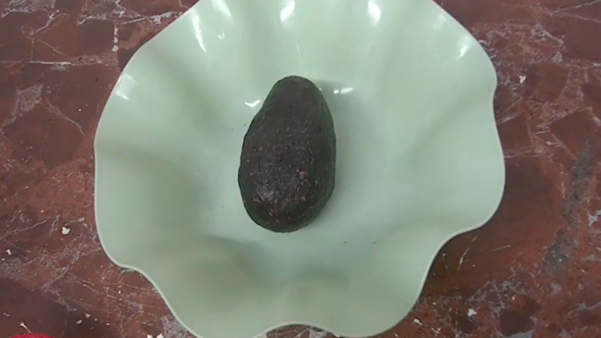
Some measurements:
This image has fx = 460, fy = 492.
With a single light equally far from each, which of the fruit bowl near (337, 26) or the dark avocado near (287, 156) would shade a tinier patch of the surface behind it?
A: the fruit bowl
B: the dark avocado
B
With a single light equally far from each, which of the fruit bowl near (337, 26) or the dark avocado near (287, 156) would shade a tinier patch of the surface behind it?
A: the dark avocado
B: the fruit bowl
A
